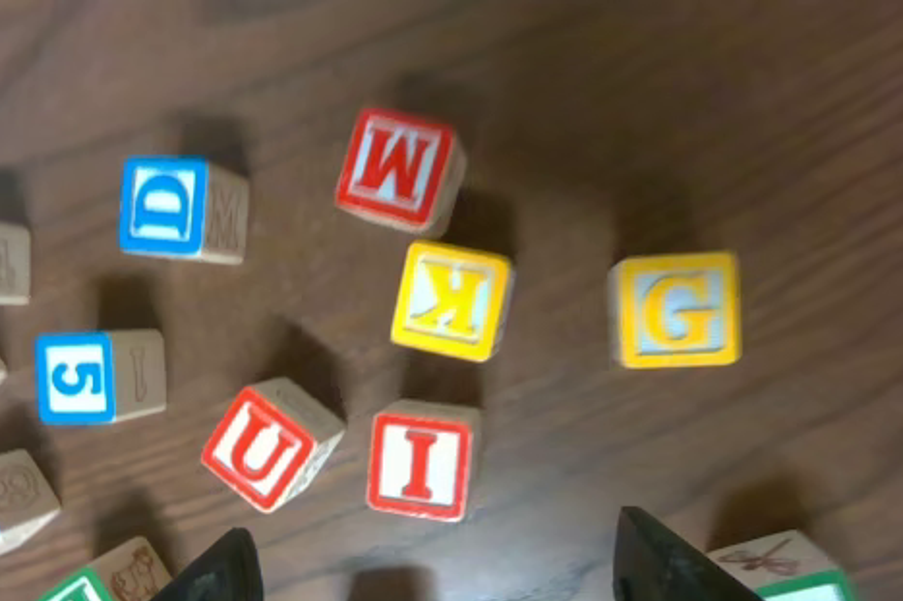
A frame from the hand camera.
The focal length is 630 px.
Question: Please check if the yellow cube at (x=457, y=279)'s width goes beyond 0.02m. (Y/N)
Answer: Y

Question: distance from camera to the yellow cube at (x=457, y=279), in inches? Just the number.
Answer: 7.2

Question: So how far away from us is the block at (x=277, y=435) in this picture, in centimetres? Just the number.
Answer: 19.7

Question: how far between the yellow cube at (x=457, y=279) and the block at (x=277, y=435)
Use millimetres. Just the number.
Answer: 74

